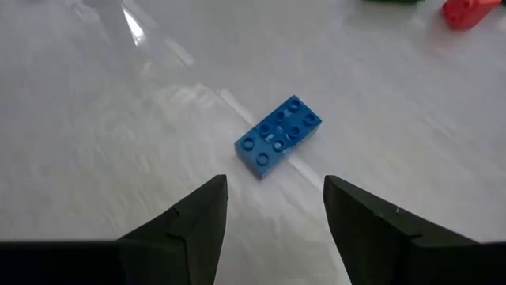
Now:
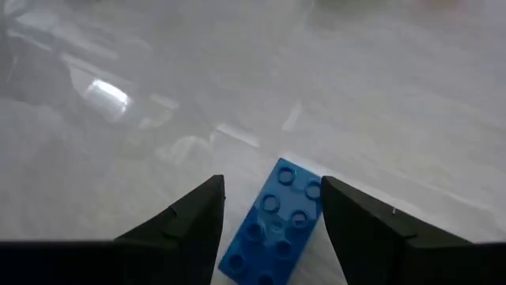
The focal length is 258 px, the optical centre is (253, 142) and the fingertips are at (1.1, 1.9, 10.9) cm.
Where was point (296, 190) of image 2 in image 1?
[298, 116]
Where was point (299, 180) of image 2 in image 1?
[302, 111]
